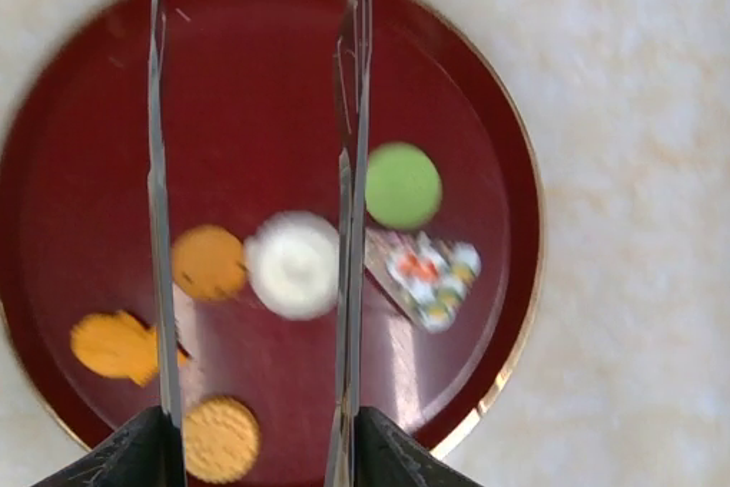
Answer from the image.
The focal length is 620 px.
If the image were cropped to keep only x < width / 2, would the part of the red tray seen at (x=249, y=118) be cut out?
No
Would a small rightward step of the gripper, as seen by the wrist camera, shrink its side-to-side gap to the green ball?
Yes
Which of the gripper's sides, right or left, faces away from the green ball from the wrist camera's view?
Left
